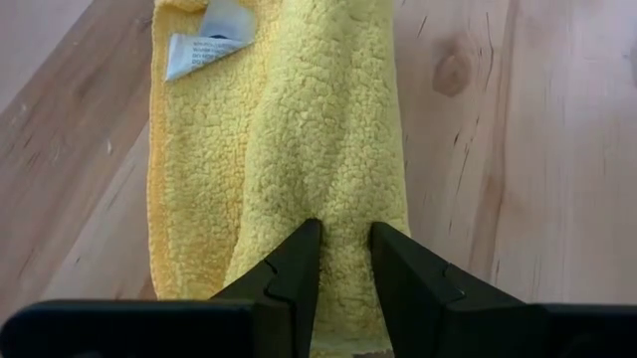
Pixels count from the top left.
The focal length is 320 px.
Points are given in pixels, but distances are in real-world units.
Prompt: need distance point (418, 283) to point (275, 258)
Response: My estimate is 3.3 cm.

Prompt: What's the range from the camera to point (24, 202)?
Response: It's about 9.4 cm away.

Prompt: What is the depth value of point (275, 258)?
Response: Roughly 7.6 cm.

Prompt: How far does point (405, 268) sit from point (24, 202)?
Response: roughly 10.9 cm

